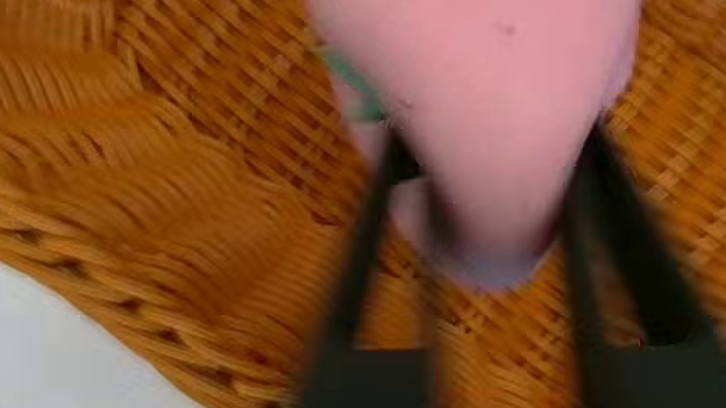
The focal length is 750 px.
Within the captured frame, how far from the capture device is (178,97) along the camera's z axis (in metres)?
0.251

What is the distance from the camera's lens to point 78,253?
15.8 cm

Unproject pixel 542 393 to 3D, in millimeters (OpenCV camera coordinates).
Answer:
(60, 63, 251)

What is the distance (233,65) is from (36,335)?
0.109 meters

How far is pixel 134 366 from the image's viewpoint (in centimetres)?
25.7

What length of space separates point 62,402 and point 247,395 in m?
0.126

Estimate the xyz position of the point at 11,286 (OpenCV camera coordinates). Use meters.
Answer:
(-0.114, 0.026, 0.256)

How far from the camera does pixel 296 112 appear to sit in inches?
10.01

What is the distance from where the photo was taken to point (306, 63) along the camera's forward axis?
0.840 feet

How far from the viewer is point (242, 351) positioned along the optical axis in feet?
0.535

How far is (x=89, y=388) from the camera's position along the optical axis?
256mm

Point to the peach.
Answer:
(475, 45)

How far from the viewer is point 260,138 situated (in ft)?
0.834
